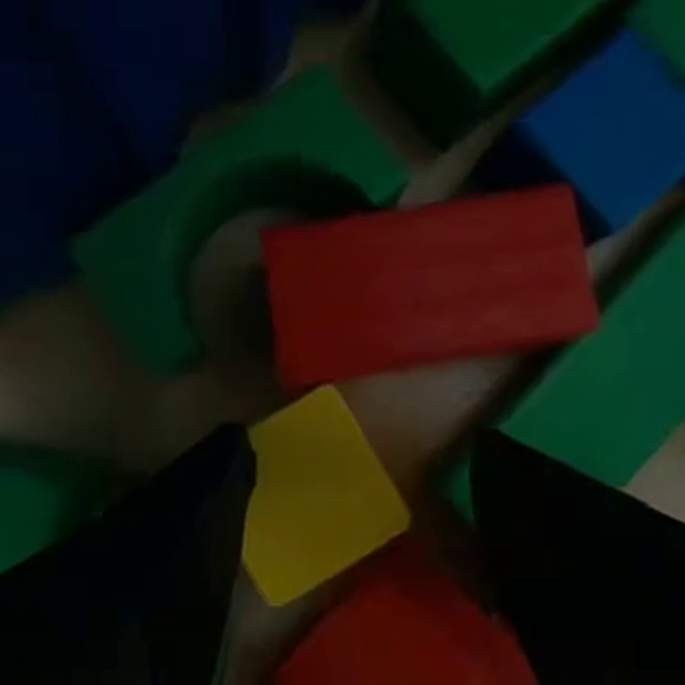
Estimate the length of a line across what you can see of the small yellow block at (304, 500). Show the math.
Actual size ≈ 2.8 cm
Edge pixels: (258, 422), (345, 570)
Size in the image = √((345 − 258)² + (570 − 422)²) = 172 px
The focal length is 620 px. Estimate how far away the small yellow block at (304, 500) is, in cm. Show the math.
Depth = focal length × actual size ÷ size in the image = 620 × 2.8 ÷ 172 = 10.1 cm
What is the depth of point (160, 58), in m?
0.10
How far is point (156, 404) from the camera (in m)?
0.13
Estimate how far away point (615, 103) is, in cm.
11.2
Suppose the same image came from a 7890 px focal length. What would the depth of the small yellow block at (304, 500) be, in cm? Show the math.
Depth = focal length × actual size ÷ size in the image = 7890 × 2.8 ÷ 172 = 128.4 cm
